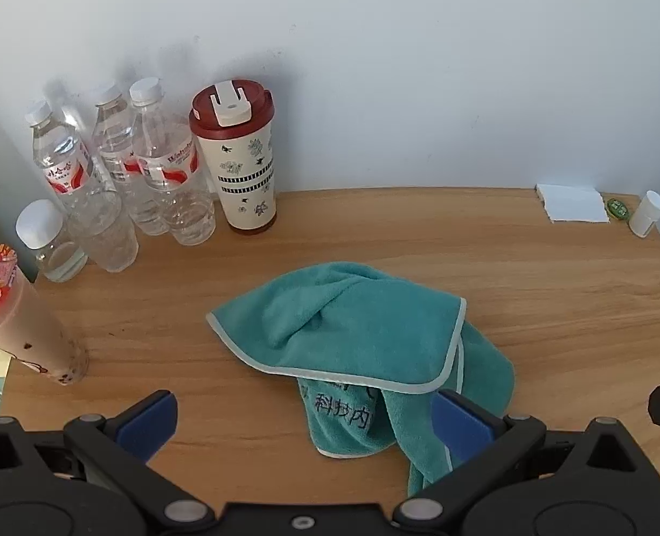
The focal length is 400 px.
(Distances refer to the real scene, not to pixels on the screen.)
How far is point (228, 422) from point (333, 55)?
392mm

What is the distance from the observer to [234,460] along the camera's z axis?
34.2 cm

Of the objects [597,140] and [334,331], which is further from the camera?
[597,140]

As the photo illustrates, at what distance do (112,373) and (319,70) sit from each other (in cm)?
40.5

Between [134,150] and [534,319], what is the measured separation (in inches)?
18.94

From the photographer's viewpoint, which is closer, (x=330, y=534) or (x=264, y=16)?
(x=330, y=534)

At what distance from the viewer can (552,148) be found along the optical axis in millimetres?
488

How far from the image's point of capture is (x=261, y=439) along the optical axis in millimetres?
354

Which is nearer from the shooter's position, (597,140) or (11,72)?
(11,72)

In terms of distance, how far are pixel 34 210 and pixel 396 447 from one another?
19.64 inches

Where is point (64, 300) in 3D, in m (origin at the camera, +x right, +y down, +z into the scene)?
(-0.350, 0.038, 0.447)

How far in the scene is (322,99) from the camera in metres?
0.43

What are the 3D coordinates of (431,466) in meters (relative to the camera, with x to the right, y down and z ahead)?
(0.089, 0.166, 0.303)

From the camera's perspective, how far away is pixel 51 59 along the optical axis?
1.086 ft

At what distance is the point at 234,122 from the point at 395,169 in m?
0.24

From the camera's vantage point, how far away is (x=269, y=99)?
38.3 centimetres

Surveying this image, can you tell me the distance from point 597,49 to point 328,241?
1.406 feet

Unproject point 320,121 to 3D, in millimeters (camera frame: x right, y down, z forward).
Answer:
(-9, -174, 455)

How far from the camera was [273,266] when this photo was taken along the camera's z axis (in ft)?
1.55

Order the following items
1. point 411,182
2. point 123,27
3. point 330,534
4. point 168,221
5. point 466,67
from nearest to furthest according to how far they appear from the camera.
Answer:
point 330,534 → point 123,27 → point 466,67 → point 168,221 → point 411,182

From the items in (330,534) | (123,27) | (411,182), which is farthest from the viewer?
(411,182)

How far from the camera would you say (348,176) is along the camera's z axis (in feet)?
1.74

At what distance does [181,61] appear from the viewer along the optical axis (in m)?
0.37
